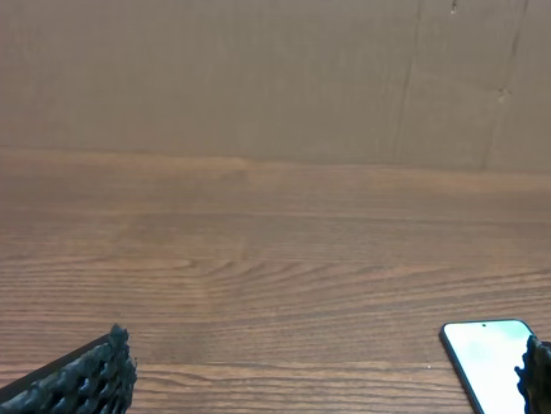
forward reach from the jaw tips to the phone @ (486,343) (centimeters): 17.5
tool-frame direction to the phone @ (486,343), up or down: down
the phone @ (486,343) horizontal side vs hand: right
